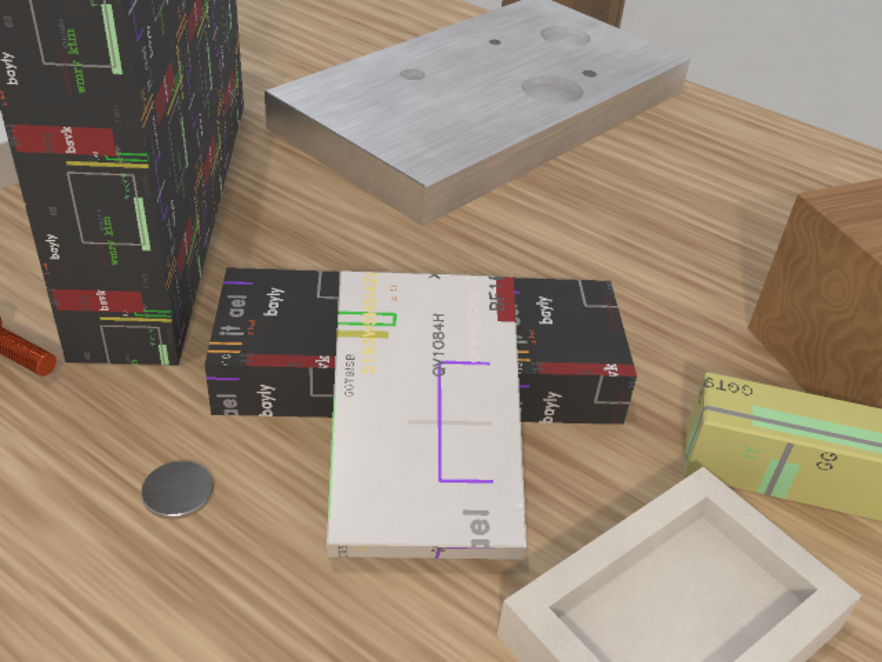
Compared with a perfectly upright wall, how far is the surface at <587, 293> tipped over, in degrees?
roughly 90 degrees

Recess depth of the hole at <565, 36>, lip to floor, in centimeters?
roughly 0.4 centimetres

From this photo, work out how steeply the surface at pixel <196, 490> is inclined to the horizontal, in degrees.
roughly 0 degrees

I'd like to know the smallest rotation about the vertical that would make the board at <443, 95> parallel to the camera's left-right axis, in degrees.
roughly 46 degrees

